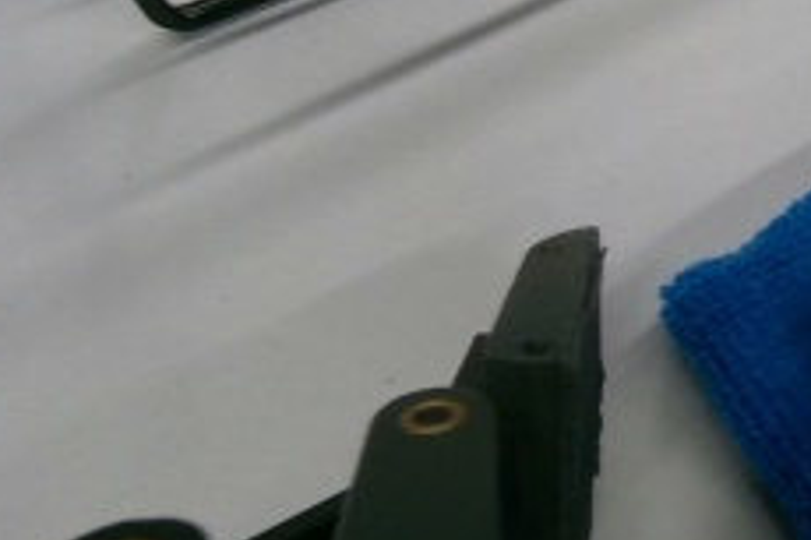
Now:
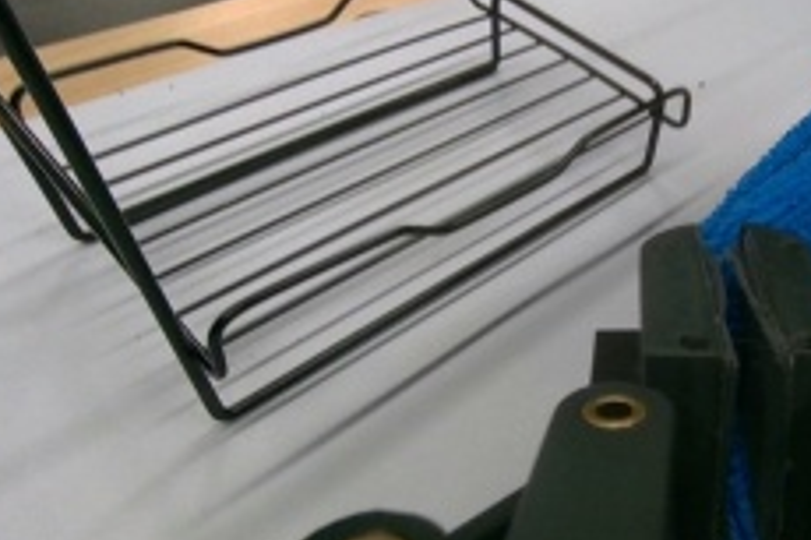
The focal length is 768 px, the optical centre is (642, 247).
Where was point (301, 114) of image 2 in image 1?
out of view
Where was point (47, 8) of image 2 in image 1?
out of view
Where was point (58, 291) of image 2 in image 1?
out of view
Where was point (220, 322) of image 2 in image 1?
out of view
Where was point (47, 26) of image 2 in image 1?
out of view
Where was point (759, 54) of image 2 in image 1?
out of view
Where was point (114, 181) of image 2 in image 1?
out of view
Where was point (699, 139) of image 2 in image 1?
out of view
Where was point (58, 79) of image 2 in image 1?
out of view
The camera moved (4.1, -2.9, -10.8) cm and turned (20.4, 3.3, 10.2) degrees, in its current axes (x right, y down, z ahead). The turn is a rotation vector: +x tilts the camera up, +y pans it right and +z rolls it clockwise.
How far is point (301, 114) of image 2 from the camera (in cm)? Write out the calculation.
In image 1: out of view, so can't triangulate
Depth ≈ 34.9 cm
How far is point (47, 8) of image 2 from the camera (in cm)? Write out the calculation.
In image 1: out of view, so can't triangulate
Depth ≈ 147.0 cm
